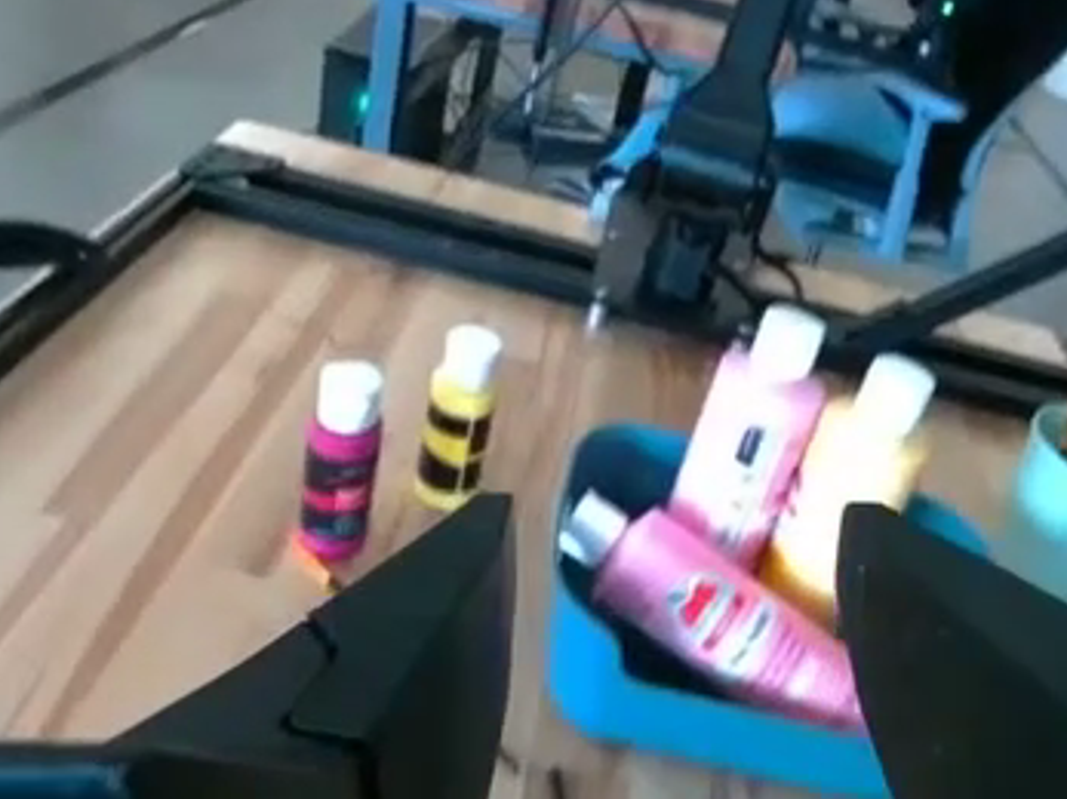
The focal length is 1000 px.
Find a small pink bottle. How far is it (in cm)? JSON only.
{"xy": [671, 585], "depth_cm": 42.0}
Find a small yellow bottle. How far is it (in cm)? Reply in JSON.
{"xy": [865, 453], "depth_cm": 42.2}
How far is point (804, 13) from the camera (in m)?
0.676
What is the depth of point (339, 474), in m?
0.452
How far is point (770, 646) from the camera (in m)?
0.417
